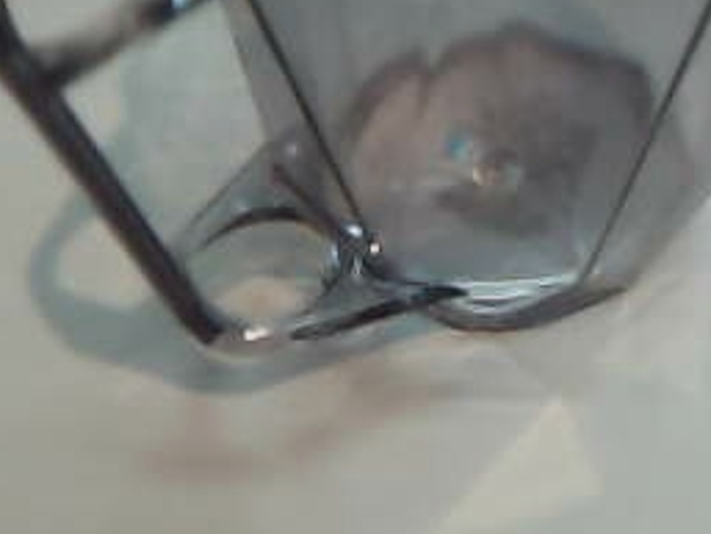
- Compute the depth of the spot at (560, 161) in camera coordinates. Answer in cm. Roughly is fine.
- 22 cm.
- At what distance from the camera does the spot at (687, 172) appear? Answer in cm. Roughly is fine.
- 22 cm.
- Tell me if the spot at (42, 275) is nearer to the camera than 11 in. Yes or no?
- Yes.
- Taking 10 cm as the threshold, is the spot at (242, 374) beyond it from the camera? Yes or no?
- Yes.
